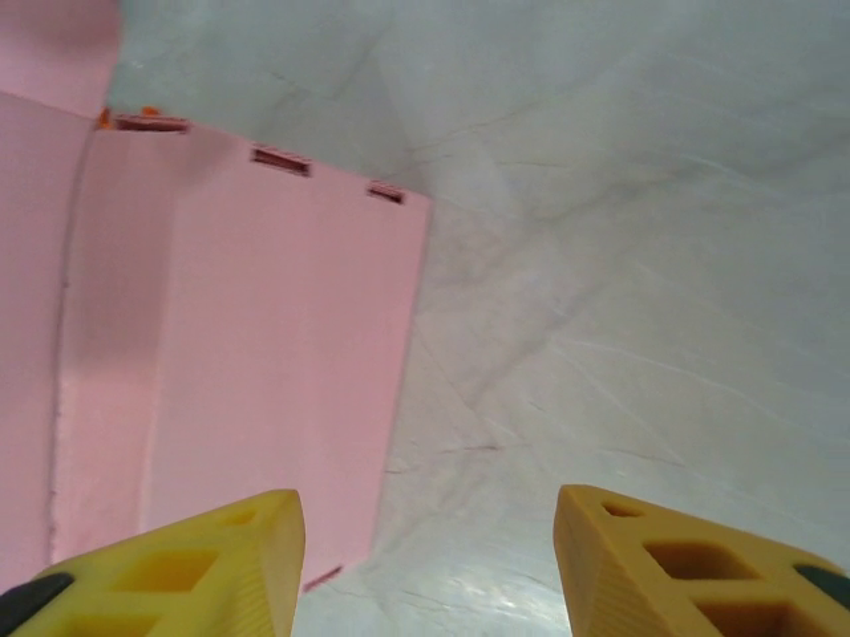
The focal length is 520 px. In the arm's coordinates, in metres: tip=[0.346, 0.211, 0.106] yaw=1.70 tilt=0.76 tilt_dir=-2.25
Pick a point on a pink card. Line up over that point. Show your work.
Pink card: at (254, 360)
Where the gripper would land: (583, 440)
Error right in the image ≈ -0.071 m
Error up in the image ≈ 0.027 m
Image right, in the arm's axes = (cos(yaw), sin(yaw)) = (cos(1.70), sin(1.70)) = (-0.129, 0.992)
Image up, in the arm's axes = (-sin(yaw), cos(yaw)) = (-0.992, -0.129)
Move = error right * image right + error up * image up = -0.071 * (-0.129, 0.992) + 0.027 * (-0.992, -0.129) = (-0.018, -0.074) m
Target = tip + move = (0.346, 0.211) + (-0.018, -0.074) = (0.328, 0.137) m
Distance to move = sqrt((-0.018)^2 + (-0.074)^2) = 0.076 m
Lined up before moving (within 0.02 m)? 0.076 >= 0.02, so no
